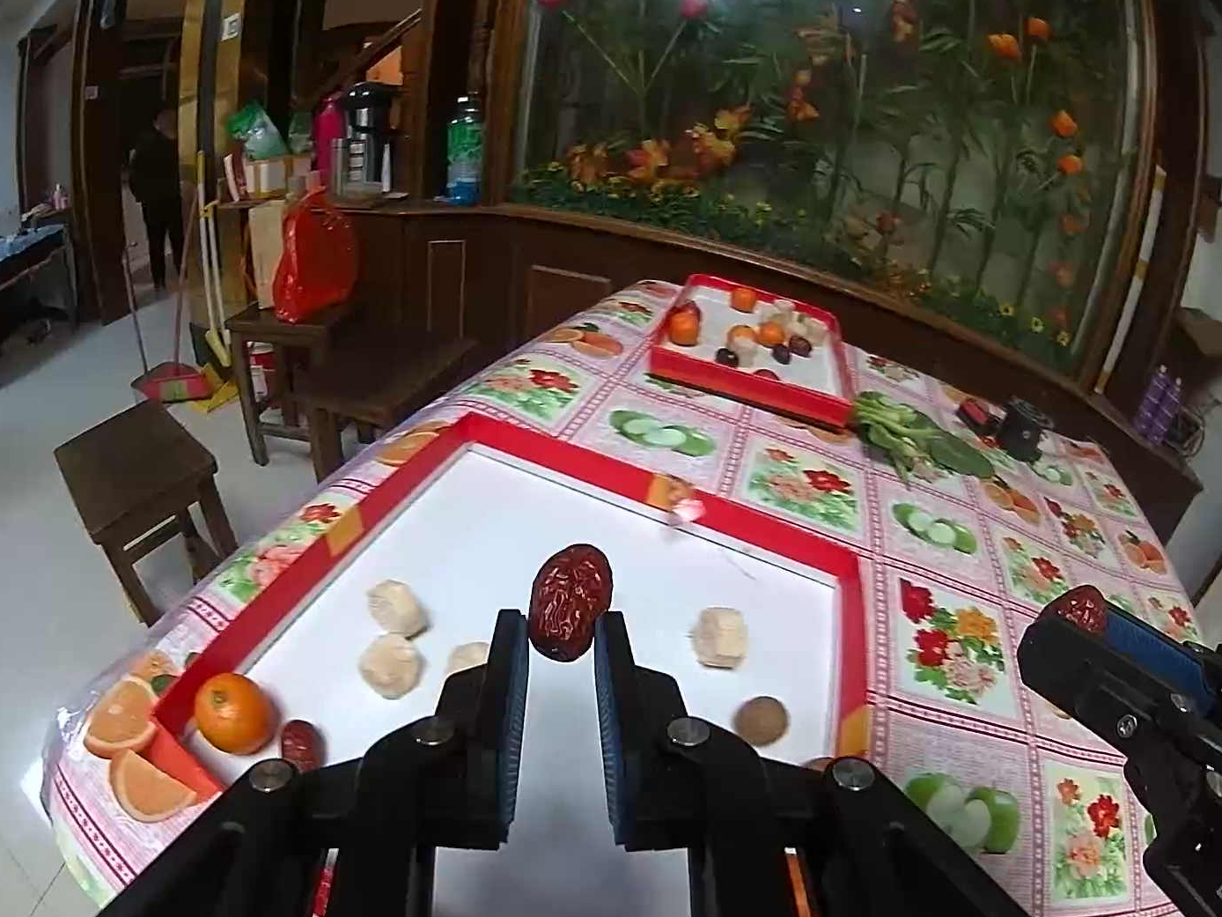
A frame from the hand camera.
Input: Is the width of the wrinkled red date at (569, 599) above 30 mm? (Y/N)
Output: N
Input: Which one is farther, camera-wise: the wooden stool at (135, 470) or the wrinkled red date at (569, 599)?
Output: the wooden stool
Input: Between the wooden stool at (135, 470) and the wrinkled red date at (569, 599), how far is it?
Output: 31.3 in
